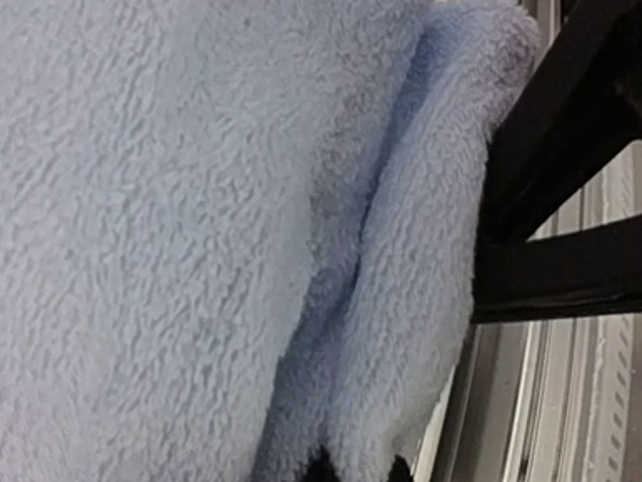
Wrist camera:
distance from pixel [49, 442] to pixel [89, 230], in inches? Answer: 1.1 in
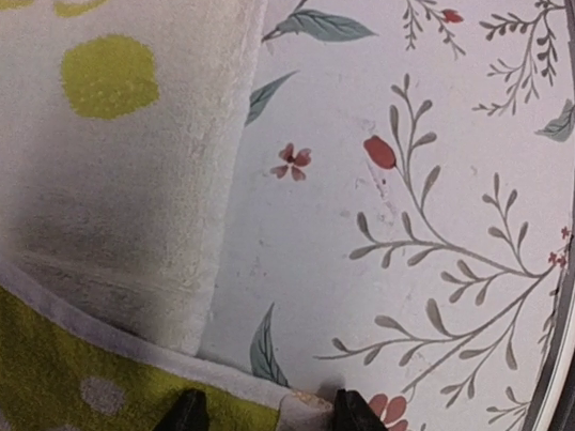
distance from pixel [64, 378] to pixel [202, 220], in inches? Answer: 2.6 in
